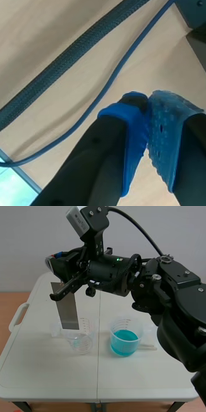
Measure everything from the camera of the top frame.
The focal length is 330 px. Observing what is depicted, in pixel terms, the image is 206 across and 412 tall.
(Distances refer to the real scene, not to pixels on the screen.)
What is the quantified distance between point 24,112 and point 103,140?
262 mm

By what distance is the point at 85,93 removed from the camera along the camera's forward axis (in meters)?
0.350

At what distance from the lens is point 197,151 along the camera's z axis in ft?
0.309

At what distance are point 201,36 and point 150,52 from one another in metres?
0.056

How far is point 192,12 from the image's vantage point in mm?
333

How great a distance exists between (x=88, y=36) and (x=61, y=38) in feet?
0.121

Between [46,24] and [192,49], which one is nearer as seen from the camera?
[46,24]

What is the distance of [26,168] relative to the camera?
0.368m

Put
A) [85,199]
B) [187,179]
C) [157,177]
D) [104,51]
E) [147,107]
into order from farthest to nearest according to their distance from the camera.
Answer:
[157,177], [104,51], [147,107], [187,179], [85,199]

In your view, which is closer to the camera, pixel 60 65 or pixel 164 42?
pixel 60 65

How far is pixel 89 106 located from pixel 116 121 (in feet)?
0.820

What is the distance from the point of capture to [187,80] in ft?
1.202

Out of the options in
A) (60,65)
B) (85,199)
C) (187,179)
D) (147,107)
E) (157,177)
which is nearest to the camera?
(85,199)

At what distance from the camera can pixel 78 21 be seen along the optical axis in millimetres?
323

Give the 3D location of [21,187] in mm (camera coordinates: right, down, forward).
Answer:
(-289, 299, 1191)

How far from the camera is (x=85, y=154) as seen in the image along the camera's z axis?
88 millimetres

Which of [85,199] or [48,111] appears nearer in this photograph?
[85,199]

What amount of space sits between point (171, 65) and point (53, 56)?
0.416 ft

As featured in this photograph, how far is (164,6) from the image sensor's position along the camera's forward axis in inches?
12.91

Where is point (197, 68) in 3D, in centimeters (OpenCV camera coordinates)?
(10.5, -3.9, 36.3)

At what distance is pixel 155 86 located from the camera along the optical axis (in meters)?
0.362

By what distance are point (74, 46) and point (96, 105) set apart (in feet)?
0.257

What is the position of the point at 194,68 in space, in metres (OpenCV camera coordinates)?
(0.102, -0.039, 0.363)
